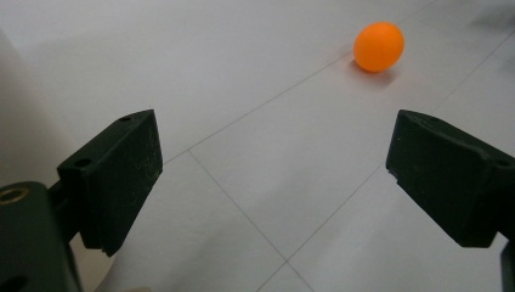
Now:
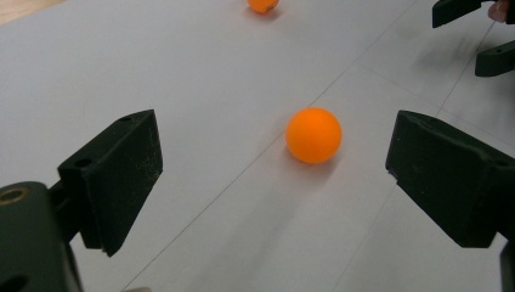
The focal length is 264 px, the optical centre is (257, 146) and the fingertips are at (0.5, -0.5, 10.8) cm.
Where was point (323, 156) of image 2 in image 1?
[387, 59]
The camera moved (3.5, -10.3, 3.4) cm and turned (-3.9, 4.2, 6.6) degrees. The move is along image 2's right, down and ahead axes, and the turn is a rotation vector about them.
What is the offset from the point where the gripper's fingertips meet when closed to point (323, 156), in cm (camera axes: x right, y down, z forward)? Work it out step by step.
Same point in image 1: (387, 59)
Lens distortion: small
Corrected for the turn = (387, 59) rotated by (3.9, -4.2, -6.6) degrees = (355, 28)
Disparity in y = 28 - 156 = -128 px
Pixels from centre = 28 - 146 = -118 px
Depth = (focal length · move down - pixels from centre · move ahead) / disparity = (264 · (-10.3) - (-118) · 3.4) / (-128) = (-2719.2 - (-401.2)) / (-128) = -2318 / (-128) = 18.1 cm
Right of the camera = (x - centre x) · depth / focal length = (323 - 257) · 18.1 / 264 = 4.5 cm
Down from the camera = (y - centre y) · depth / focal length = (156 - 146) · 18.1 / 264 = 0.7 cm
Offset = (right, down, depth) - fingertips = (4.5, 0.7, 18.1) - (0.5, -0.5, 10.8) = (4.0, 1.2, 7.3) cm
Is that point where the fingertips would close? no
